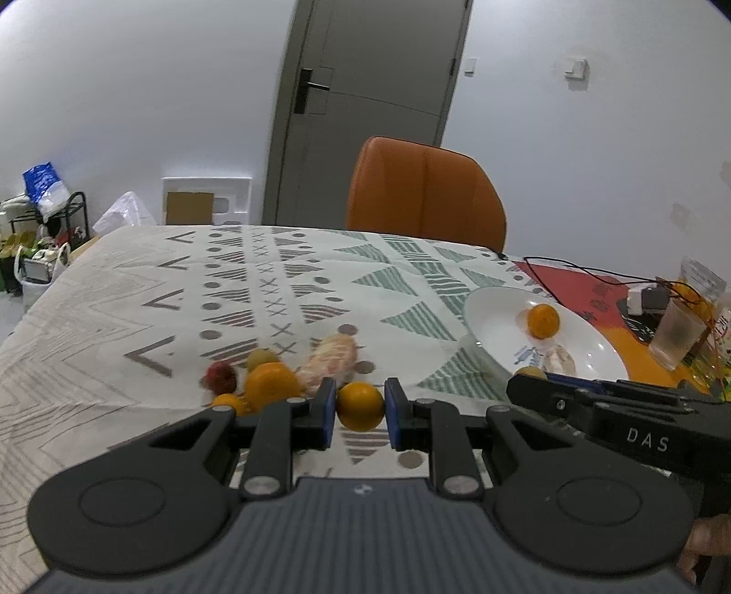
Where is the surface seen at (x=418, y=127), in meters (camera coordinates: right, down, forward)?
(0.296, -0.941, 1.605)

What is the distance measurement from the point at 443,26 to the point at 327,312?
5.997 feet

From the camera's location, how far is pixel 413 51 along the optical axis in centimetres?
136.1

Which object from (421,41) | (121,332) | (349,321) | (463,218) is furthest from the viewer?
(421,41)

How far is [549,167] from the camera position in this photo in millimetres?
1010

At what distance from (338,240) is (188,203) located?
1293mm

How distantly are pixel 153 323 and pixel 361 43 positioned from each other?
1648mm

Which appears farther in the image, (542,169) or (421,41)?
(421,41)

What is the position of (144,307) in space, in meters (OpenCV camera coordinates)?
(-0.211, 0.002, 0.280)

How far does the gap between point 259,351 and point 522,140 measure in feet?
4.32

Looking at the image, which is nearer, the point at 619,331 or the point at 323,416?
the point at 323,416

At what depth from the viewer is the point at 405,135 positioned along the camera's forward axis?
161.2 centimetres

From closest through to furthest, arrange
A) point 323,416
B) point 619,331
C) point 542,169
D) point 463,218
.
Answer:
point 323,416 → point 619,331 → point 463,218 → point 542,169

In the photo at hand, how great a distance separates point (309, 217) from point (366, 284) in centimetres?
141.7

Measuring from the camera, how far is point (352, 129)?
1526mm

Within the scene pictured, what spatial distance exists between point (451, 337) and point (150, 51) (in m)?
1.75

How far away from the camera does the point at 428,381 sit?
10.94 inches

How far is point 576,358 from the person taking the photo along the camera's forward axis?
33.8 cm

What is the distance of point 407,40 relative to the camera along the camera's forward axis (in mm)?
1318

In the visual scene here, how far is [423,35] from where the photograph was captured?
4.325 feet

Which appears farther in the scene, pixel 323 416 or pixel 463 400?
pixel 463 400

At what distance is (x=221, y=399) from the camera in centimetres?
19.7

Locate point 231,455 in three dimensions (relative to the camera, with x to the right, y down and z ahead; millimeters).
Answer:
(-36, 42, 83)
